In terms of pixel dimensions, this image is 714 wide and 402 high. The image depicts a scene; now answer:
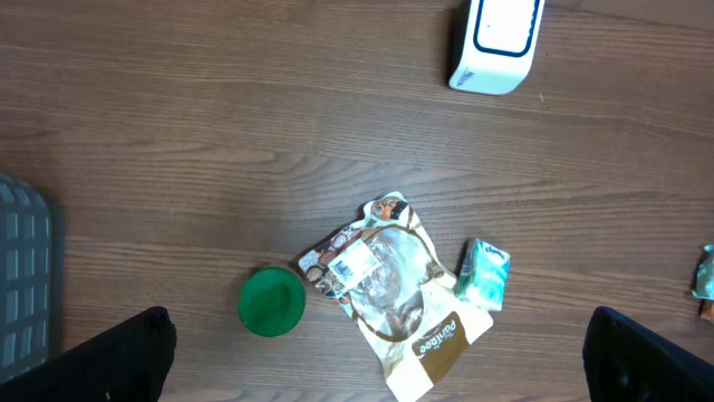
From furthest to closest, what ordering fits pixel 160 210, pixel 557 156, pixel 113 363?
pixel 557 156 > pixel 160 210 > pixel 113 363

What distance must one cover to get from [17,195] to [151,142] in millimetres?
137

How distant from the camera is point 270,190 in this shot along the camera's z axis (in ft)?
1.46

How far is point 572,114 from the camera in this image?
1.671 feet

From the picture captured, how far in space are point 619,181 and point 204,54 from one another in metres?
0.59

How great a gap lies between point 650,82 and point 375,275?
19.75 inches

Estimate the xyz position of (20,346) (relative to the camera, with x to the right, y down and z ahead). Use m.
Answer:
(-0.307, 0.132, 0.327)

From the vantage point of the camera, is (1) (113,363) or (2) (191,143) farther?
(2) (191,143)

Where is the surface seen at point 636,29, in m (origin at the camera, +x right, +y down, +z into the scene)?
(0.415, -0.257, 0.535)

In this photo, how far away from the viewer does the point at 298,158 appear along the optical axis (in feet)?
1.49

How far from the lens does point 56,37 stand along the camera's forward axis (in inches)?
16.91

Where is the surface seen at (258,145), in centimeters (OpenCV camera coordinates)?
(-12.4, -6.9, 44.9)

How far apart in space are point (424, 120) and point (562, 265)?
0.890ft

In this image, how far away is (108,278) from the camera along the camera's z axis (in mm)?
413

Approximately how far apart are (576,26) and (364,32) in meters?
0.31

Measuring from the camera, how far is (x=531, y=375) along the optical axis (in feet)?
1.54

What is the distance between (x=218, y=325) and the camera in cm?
42.5

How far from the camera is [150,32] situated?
1.457 ft

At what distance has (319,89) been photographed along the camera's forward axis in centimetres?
46.5

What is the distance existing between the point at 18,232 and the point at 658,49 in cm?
82.9

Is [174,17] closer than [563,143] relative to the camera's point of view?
Yes

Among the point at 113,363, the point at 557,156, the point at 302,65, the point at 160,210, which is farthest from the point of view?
the point at 557,156

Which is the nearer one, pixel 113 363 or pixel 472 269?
pixel 113 363
